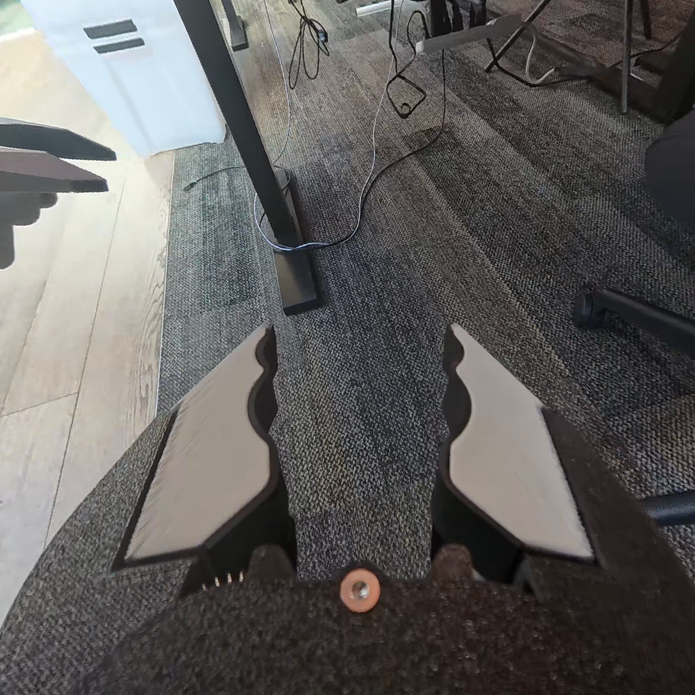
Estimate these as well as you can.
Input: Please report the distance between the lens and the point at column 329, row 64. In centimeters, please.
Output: Roughly 157.5cm from the viewpoint.
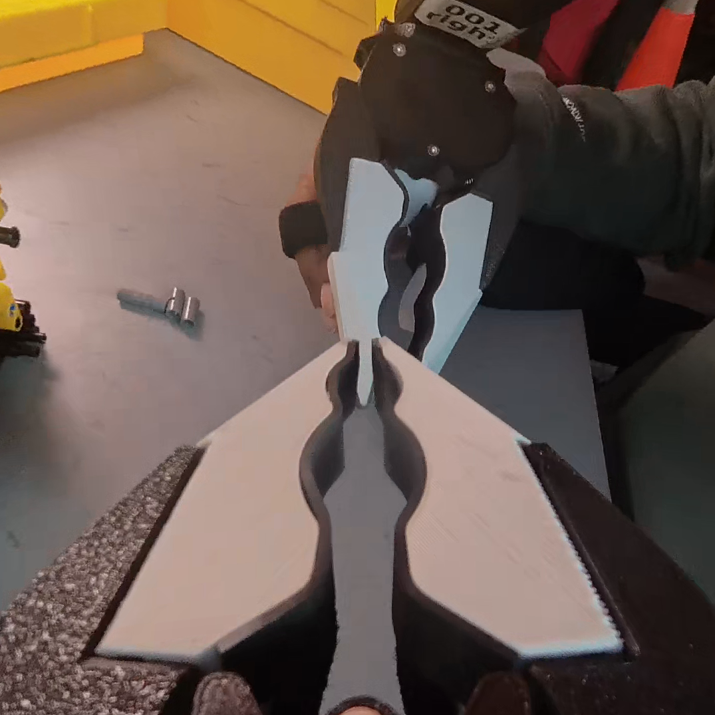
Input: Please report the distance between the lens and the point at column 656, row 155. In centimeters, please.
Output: Roughly 34.2cm from the viewpoint.
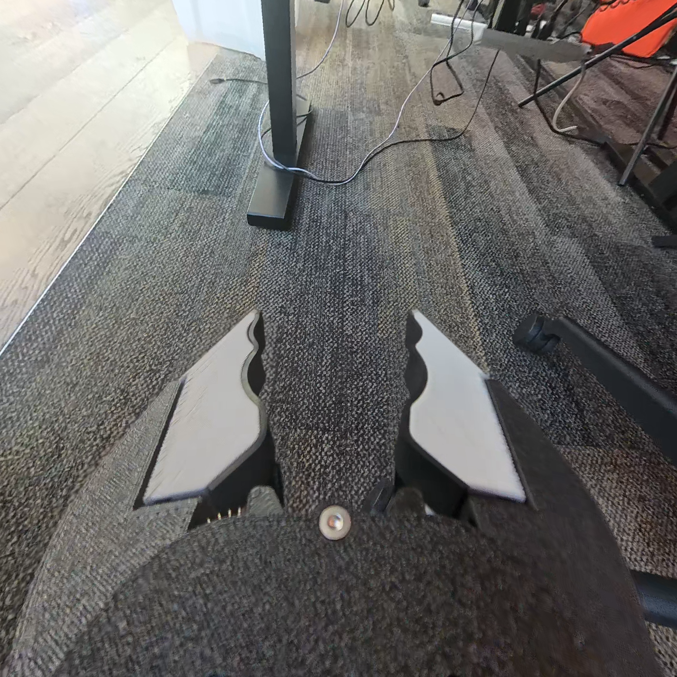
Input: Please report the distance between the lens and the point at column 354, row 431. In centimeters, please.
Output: Roughly 40.3cm from the viewpoint.
